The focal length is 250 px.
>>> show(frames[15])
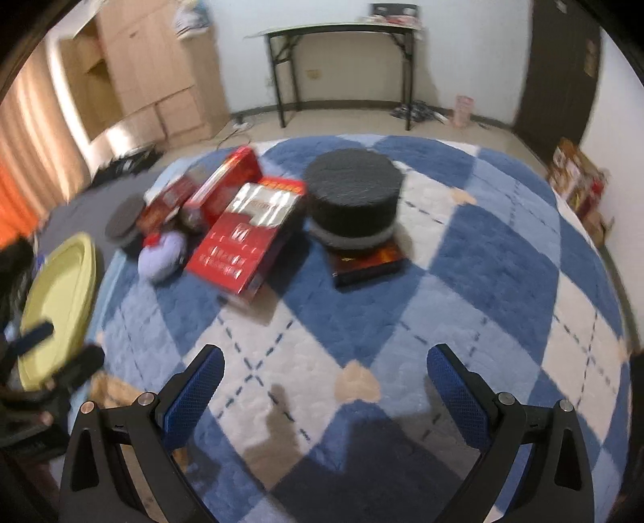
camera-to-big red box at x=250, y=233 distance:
17 cm.
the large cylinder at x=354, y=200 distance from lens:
14 cm.
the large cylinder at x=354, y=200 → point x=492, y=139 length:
191 cm.
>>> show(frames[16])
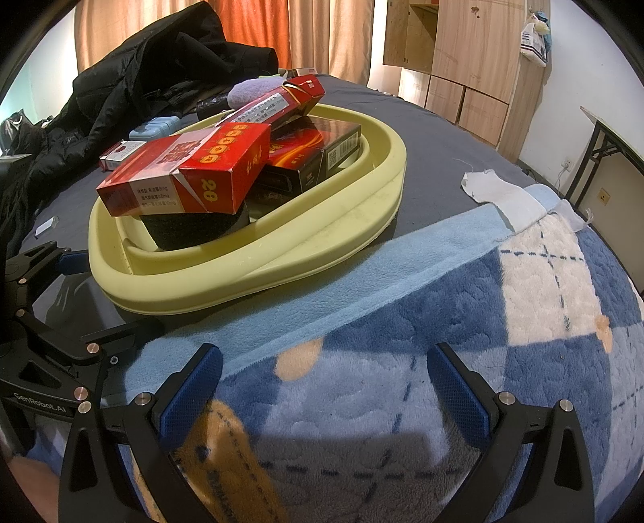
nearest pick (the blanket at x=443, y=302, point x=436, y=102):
The blanket at x=443, y=302.
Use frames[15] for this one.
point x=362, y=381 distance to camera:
15 cm.
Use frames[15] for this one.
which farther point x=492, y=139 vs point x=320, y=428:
Point x=492, y=139.
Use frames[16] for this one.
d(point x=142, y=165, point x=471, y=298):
20 cm.
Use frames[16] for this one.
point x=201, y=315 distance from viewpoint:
12 cm.
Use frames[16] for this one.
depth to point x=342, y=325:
12 cm.
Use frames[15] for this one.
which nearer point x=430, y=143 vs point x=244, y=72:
Point x=430, y=143.
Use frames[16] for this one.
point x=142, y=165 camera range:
10 cm.
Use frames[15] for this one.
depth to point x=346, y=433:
14 cm.
